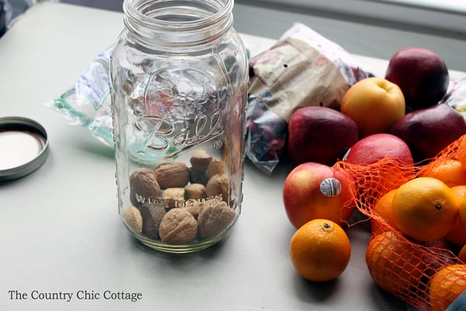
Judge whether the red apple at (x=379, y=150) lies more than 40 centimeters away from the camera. Yes
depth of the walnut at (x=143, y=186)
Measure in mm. 887 millimeters
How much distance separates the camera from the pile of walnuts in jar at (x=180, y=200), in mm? 886 millimeters
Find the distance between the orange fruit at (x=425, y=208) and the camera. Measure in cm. 82.7 centimeters
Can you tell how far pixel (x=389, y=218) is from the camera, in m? 0.878 meters
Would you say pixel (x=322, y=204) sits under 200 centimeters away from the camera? Yes
